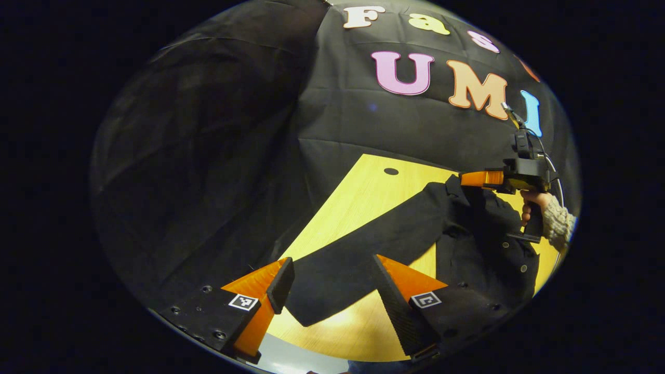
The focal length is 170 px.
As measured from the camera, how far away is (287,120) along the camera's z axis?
715 millimetres

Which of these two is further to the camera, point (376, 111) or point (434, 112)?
point (376, 111)

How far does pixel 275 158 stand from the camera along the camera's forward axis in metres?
0.710

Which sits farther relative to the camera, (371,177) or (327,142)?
(327,142)

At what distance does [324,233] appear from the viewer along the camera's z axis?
293 mm

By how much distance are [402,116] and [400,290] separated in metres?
0.791

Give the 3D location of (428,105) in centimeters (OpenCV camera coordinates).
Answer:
(43.6, -43.1, 56.1)

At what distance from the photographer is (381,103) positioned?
2.185 ft

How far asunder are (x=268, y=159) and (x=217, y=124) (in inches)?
12.25

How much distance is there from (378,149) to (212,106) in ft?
2.455

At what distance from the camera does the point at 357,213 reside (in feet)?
1.123

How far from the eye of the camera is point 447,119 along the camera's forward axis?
1.794 feet

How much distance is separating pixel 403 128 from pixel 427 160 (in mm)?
209

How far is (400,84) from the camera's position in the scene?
22.71 inches

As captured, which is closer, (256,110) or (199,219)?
(199,219)

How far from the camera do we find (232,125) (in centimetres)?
43.0

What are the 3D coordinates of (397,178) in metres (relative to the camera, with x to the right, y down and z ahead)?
(0.199, -0.034, 0.472)

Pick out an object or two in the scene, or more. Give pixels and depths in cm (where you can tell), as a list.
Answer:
- yellow wooden tabletop [363, 192]: 41.0 cm
- knitted cuff [559, 223]
